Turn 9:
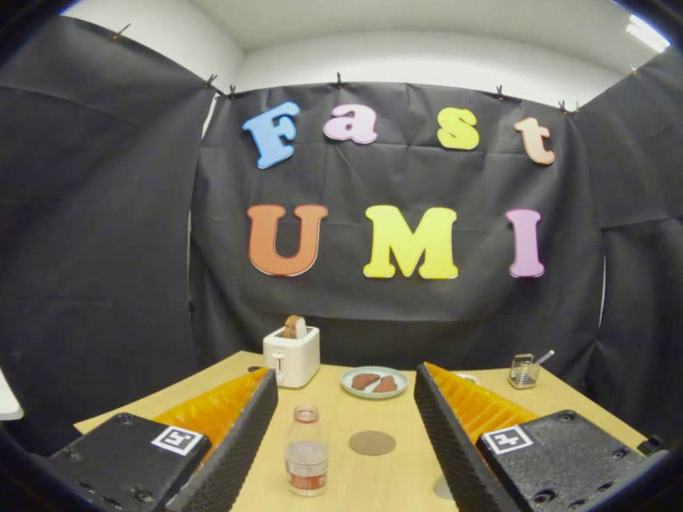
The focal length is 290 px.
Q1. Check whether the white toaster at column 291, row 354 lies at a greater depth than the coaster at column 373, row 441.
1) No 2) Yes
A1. 2

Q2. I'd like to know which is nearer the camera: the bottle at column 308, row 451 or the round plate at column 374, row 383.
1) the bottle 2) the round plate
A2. 1

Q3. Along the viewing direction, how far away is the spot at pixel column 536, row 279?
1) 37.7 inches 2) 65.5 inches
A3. 1

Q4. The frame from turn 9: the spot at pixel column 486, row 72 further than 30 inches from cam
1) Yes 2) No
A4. 1

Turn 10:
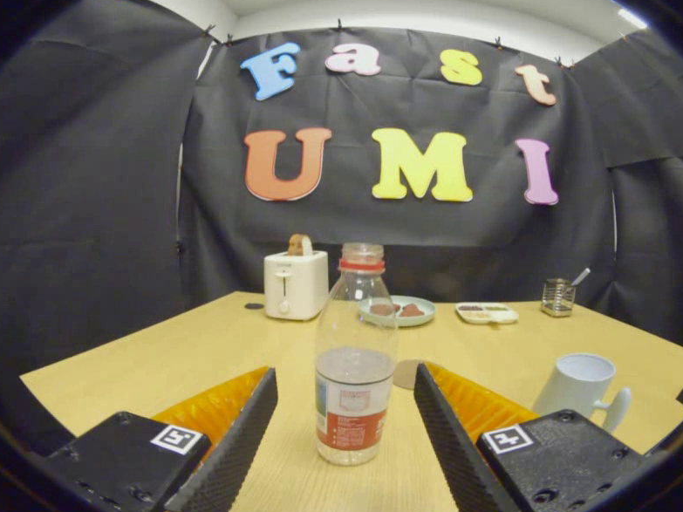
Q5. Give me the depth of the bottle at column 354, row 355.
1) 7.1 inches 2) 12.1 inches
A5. 1

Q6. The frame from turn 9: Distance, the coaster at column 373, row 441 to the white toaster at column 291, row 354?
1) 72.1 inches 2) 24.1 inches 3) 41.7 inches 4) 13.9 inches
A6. 4

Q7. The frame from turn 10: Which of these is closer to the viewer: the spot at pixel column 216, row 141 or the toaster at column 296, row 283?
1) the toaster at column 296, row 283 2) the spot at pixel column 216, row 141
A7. 1

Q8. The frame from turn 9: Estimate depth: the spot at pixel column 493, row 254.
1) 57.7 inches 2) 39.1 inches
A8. 2

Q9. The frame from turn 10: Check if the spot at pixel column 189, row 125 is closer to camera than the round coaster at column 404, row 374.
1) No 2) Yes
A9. 1

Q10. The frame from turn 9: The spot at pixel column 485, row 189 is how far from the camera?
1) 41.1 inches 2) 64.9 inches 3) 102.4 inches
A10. 1

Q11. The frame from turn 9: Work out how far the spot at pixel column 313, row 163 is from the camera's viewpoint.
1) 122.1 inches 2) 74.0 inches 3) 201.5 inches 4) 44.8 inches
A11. 4

